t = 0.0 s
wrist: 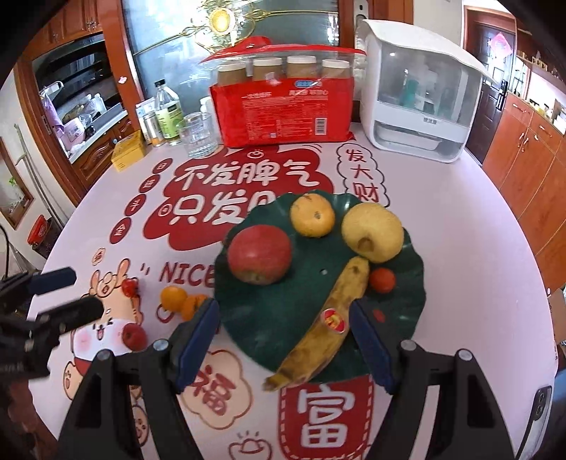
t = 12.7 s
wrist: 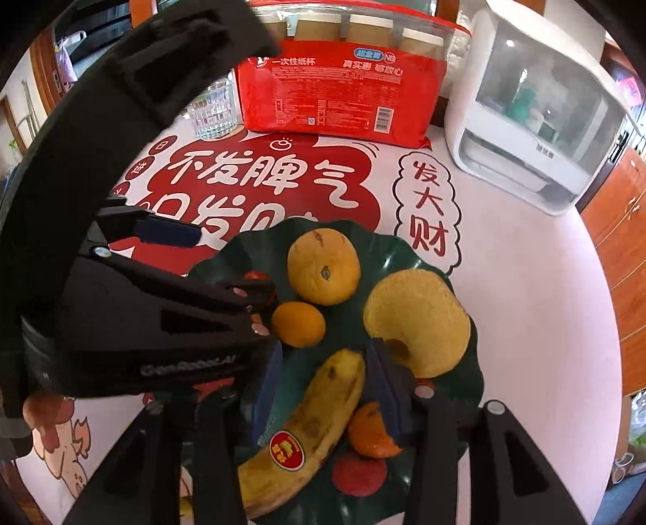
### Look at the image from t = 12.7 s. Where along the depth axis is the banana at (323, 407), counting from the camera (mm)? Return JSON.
{"answer_mm": 121}

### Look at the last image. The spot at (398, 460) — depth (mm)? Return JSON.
{"answer_mm": 115}

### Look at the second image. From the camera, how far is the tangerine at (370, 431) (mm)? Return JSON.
{"answer_mm": 113}

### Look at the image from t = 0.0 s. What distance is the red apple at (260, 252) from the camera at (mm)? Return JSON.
{"answer_mm": 201}

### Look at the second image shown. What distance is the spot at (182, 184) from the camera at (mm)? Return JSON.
{"answer_mm": 281}

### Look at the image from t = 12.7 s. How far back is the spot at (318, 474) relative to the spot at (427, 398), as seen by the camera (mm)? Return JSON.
{"answer_mm": 48}

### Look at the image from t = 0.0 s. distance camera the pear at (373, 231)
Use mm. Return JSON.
{"answer_mm": 207}

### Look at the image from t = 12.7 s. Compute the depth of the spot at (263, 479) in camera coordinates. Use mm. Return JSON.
{"answer_mm": 92}

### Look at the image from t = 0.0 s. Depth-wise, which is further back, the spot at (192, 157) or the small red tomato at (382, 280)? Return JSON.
{"answer": "spot at (192, 157)"}

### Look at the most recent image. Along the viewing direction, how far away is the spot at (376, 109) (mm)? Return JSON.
{"answer_mm": 288}

